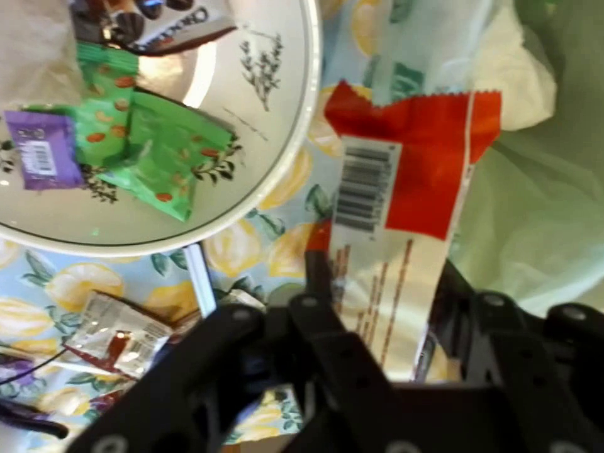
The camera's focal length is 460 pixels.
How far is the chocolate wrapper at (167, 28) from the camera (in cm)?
32.3
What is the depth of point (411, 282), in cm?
14.7
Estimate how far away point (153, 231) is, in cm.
40.6
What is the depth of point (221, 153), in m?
0.395
